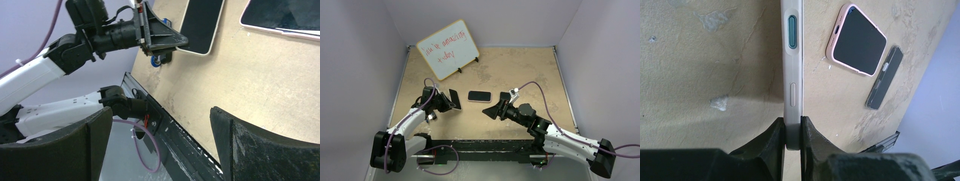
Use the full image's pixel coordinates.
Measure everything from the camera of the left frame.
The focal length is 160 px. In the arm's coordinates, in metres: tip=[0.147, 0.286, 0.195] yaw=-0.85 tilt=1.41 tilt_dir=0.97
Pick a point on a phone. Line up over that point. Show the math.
Phone: pixel (200, 24)
Spot straight below the gripper: (262, 127)
Error right in the image ≈ -0.076 m
Error up in the image ≈ 0.248 m
Image right, in the arm's axes = (cos(yaw), sin(yaw)) = (cos(-0.85), sin(-0.85)) = (0.660, -0.751)
Image up, in the arm's axes = (-sin(yaw), cos(yaw)) = (0.751, 0.660)
Move = error right × image right + error up × image up = -0.076 × (0.660, -0.751) + 0.248 × (0.751, 0.660) = (0.136, 0.221) m
Goal = tip + move = (0.147, 0.286) + (0.136, 0.221) = (0.283, 0.507) m
Distance to move = √(0.136² + 0.221²) = 0.259 m
Lined up before the move (within 0.02 m)? 0.259 ≥ 0.02, so no
